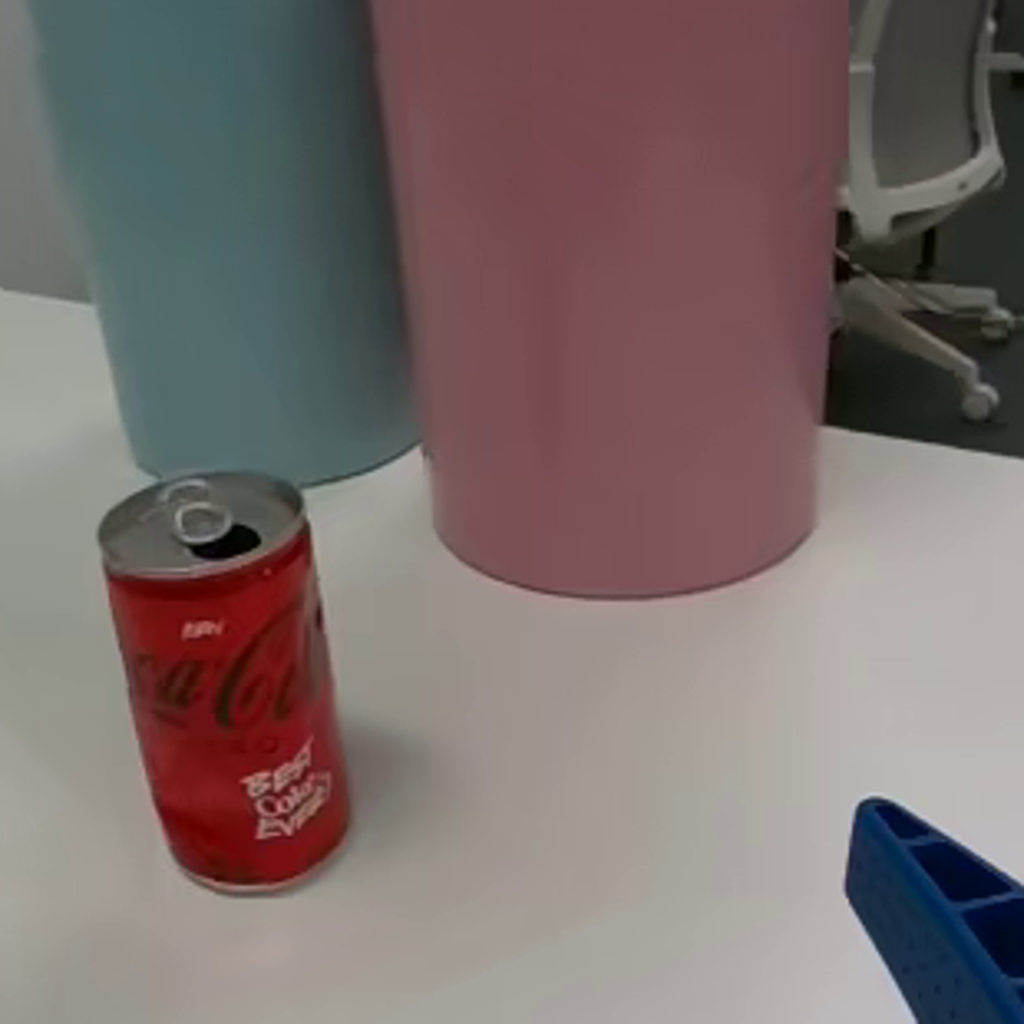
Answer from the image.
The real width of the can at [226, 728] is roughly 5.2 cm.
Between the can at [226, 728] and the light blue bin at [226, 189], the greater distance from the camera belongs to the light blue bin.
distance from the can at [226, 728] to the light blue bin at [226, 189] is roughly 24.8 cm
